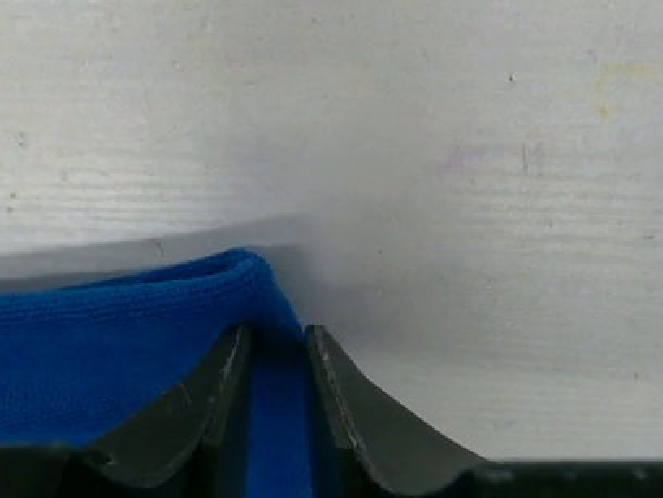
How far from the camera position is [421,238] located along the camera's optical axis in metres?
0.150

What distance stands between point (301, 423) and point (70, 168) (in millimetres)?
87

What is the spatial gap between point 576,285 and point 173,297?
0.095 m

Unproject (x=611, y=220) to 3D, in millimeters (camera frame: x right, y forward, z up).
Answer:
(61, 145, 6)

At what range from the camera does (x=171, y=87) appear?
14.1cm

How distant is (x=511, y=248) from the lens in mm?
149

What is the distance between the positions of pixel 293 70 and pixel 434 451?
88mm

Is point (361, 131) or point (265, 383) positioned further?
point (265, 383)

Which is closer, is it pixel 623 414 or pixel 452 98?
pixel 452 98

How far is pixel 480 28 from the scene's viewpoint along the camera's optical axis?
0.432 feet

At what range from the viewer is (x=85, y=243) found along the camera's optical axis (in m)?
0.158

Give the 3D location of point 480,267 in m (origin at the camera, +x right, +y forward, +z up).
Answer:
(0.034, 0.152, -0.004)

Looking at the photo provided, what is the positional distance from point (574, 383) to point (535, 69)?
7.8cm

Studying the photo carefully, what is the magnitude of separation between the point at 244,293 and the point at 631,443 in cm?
10.6

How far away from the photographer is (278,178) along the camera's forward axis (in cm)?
14.7

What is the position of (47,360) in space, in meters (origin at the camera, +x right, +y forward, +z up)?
(-0.076, 0.166, -0.030)

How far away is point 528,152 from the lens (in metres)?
0.141

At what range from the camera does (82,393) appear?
0.170 meters

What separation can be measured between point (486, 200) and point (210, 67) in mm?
68

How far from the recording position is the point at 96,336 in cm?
16.1
